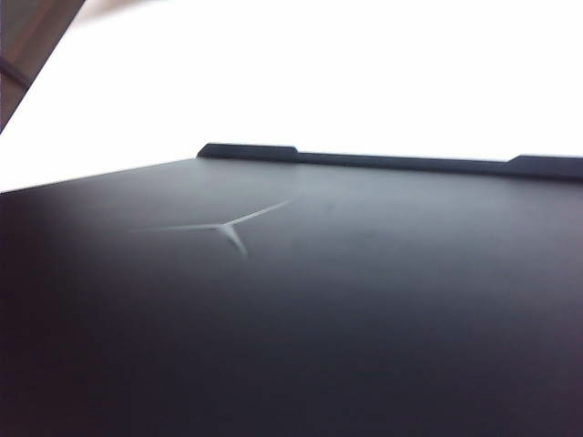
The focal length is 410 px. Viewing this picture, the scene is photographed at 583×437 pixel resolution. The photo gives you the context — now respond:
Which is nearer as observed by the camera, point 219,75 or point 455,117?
point 455,117

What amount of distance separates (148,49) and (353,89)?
1.195ft

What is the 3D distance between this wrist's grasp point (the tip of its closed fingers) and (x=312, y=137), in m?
0.283

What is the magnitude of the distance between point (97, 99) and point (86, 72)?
0.321 feet

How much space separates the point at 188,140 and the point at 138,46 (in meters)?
0.258

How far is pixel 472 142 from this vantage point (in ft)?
0.938

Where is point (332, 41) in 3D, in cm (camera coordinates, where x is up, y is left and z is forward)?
(17.2, -3.5, 40.7)

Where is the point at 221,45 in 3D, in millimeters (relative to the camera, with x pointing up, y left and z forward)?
(207, 90, 499)

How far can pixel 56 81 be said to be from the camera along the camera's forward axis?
687mm

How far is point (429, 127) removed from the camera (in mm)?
308

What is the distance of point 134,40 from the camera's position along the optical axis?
0.620 meters

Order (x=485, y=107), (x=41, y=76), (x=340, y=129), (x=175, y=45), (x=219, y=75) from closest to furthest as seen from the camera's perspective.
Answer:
1. (x=485, y=107)
2. (x=340, y=129)
3. (x=219, y=75)
4. (x=175, y=45)
5. (x=41, y=76)

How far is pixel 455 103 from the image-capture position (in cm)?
30.8

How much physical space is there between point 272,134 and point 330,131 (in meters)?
0.059

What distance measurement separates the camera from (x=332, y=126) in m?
0.354

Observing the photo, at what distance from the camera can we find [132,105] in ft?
1.736

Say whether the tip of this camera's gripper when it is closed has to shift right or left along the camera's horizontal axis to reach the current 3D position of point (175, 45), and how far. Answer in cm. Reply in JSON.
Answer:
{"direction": "left", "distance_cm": 15.2}

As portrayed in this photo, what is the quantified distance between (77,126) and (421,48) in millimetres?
462

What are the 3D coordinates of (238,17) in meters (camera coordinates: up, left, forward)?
(0.246, 0.072, 0.513)

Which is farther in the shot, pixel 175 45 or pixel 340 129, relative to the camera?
pixel 175 45

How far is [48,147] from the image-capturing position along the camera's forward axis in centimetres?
58.1

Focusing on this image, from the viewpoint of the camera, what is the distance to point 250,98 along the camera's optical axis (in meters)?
0.425

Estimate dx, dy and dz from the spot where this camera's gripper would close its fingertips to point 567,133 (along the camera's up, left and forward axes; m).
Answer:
(0.089, -0.178, 0.163)

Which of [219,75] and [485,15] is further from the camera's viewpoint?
[219,75]

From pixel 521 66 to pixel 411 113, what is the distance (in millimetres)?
80

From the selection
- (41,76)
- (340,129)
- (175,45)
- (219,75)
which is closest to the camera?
(340,129)
